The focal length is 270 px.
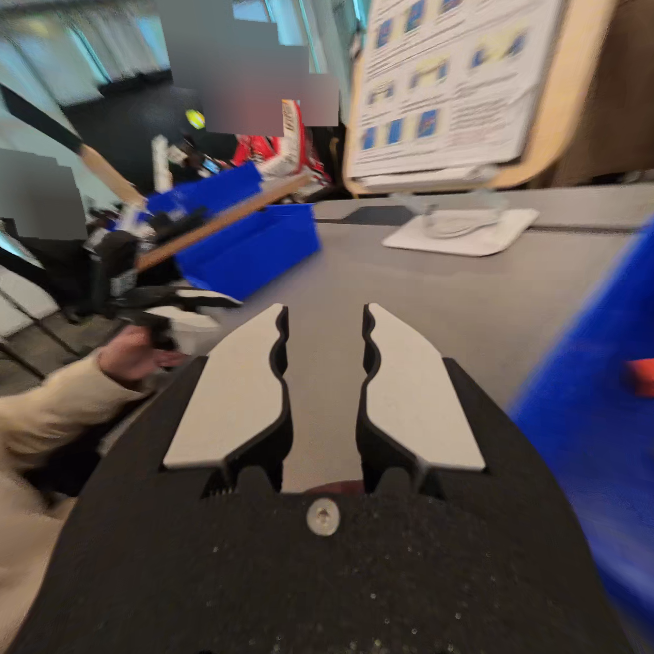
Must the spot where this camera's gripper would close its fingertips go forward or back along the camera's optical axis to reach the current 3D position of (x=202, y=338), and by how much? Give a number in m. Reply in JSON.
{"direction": "forward", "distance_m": 0.358}

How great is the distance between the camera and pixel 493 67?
1.062 ft

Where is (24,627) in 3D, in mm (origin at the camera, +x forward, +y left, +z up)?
(41, 45, -45)

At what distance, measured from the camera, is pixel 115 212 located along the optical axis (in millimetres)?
1627

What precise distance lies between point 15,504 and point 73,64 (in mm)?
5612

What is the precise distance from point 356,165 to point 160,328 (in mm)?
425

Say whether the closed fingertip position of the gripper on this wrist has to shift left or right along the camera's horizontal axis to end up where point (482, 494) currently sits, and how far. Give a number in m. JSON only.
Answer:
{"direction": "right", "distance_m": 0.033}

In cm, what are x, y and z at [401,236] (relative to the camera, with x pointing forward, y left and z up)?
(56.7, -15.4, 18.6)

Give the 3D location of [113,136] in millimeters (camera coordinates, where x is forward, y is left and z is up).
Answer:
(3041, 2369, 2112)

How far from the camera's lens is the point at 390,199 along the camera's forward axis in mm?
792

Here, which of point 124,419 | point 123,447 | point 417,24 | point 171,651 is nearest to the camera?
point 171,651

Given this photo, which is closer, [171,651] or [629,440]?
[171,651]

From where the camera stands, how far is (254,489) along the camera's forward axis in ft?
0.185

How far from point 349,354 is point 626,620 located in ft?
0.882

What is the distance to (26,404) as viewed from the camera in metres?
0.382

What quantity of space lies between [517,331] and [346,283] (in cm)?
27.7

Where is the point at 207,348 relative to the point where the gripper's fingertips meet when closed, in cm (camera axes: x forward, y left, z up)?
(32.8, 20.4, -4.6)

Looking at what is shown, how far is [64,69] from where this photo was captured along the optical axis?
3.487 metres

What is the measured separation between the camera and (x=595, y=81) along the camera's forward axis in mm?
1134

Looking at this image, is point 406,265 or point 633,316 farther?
point 406,265

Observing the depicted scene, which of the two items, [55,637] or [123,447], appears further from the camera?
[123,447]

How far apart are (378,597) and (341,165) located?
177.3 centimetres

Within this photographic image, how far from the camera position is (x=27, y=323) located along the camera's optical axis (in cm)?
376.3

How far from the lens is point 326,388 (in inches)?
12.52

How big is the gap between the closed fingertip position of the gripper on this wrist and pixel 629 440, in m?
0.233

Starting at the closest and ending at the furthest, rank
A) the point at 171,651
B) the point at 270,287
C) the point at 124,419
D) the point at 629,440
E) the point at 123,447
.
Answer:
the point at 171,651 < the point at 123,447 < the point at 629,440 < the point at 124,419 < the point at 270,287

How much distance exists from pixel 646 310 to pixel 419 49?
43.2 centimetres
